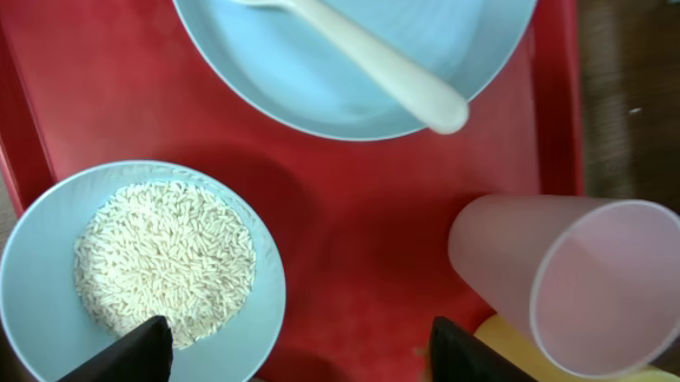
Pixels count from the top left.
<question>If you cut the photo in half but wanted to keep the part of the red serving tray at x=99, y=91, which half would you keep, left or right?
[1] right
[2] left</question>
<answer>2</answer>
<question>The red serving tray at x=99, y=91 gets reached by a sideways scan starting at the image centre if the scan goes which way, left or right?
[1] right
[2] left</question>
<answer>2</answer>
